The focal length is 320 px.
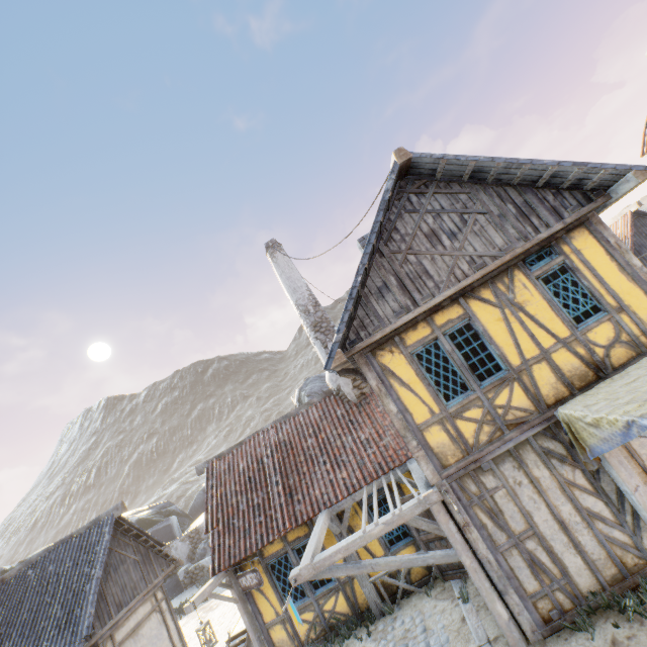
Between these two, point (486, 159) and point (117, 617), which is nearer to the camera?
point (486, 159)

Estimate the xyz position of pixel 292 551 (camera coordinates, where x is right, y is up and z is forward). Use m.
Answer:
(-0.88, -6.52, 9.26)

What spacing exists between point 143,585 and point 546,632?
1241 cm

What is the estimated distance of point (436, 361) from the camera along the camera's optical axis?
6691mm

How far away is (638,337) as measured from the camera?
246 inches

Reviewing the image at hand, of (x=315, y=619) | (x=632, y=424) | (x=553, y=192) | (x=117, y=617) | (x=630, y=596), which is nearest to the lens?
(x=632, y=424)

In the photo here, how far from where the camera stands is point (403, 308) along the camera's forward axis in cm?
673

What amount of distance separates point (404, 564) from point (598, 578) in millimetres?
3311

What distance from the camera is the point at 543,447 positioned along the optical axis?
242 inches

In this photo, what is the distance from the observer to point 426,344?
6781mm

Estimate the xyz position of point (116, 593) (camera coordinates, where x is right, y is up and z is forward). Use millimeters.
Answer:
(-6705, -8771, 10492)

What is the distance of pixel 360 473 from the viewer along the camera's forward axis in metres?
9.18

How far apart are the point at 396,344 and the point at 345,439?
15.8 feet

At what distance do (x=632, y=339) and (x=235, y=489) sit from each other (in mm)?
11235

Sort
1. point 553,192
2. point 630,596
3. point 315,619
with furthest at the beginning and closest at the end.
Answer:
point 315,619
point 553,192
point 630,596

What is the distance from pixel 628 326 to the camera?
6.32 meters

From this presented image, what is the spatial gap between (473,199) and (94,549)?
15.3 m

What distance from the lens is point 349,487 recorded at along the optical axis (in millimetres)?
9070

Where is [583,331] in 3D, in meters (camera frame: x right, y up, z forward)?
(5.14, -0.15, 6.39)

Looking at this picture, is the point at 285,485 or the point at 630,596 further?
the point at 285,485

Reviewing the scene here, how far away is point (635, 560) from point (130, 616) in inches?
540

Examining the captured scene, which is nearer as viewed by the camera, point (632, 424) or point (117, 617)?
point (632, 424)

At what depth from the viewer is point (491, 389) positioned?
254 inches
